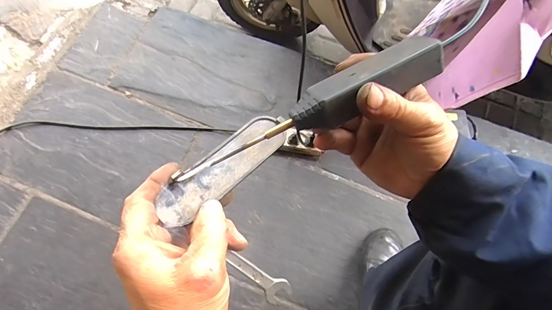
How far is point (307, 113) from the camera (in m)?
0.23
